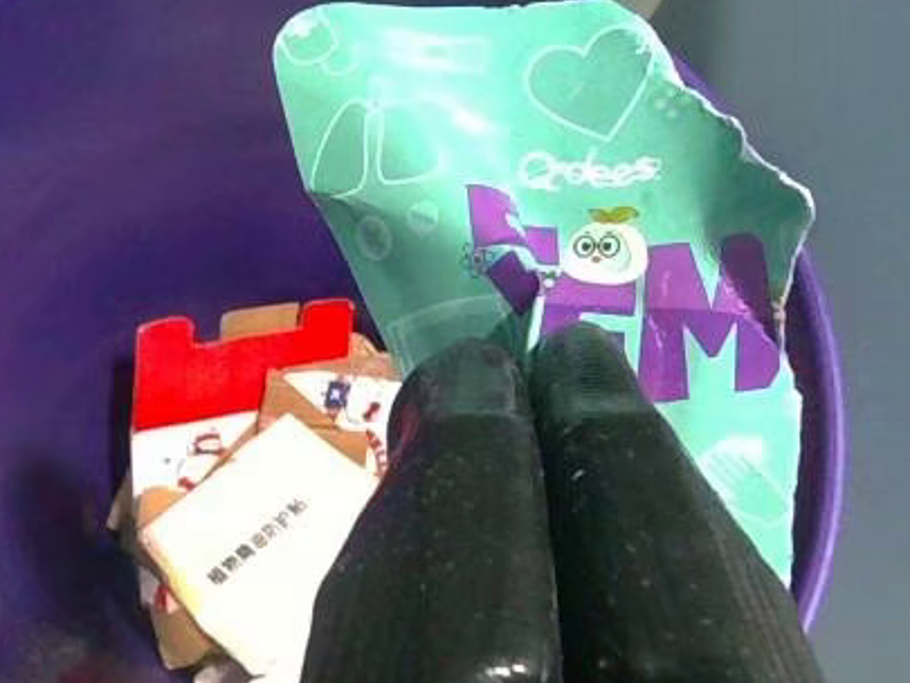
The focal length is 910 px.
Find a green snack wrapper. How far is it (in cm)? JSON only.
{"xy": [515, 169], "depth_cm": 13.2}
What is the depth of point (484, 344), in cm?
11.0
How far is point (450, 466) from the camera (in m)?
0.067
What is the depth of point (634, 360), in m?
0.130
